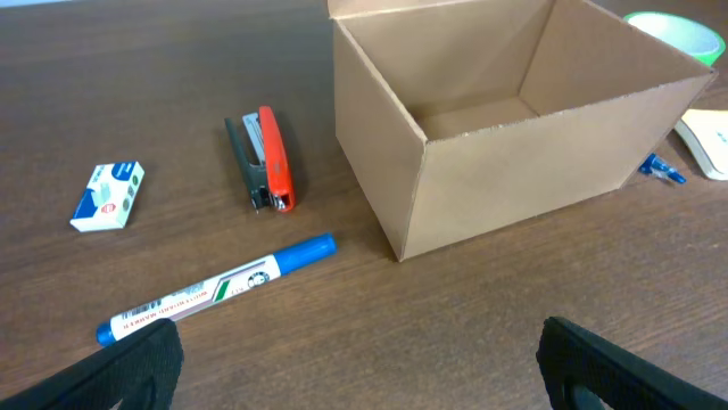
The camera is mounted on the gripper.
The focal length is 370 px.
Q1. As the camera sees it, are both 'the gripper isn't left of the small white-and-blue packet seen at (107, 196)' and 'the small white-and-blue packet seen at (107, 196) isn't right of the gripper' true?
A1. yes

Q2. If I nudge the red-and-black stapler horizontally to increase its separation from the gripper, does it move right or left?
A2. left

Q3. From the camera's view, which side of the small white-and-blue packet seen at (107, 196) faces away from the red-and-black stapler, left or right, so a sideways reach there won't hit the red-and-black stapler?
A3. left

